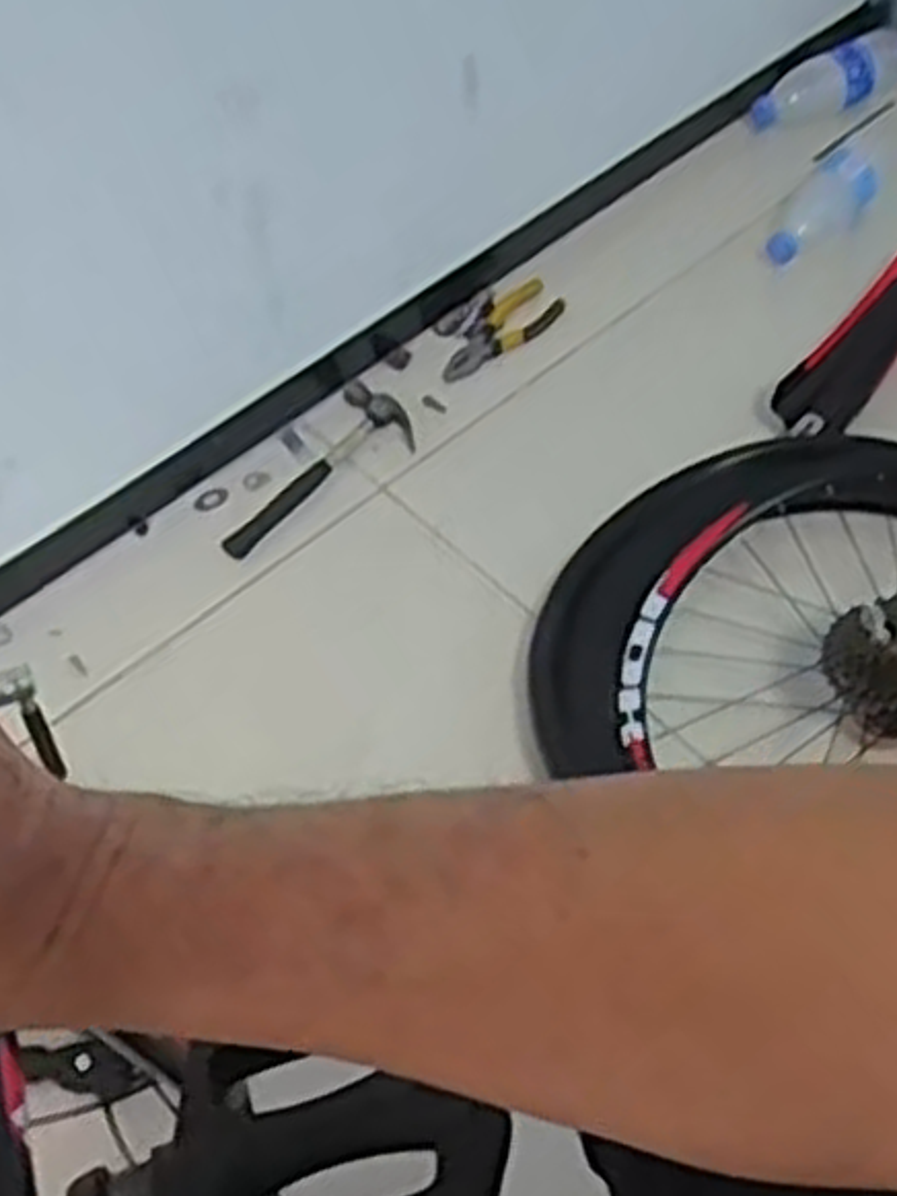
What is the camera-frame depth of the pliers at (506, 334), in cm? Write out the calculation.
Edge pixels: (442, 373), (565, 303)
Actual span parallel to the image plane ~ 14.1 cm
Span in the image = sqrt((565 - 442)**2 + (373 - 303)**2) = 142 px
Focal length ~ 1440 px
Depth = focal length * actual span / span in the image = 1440 * 14.1 / 142 = 143.0 cm
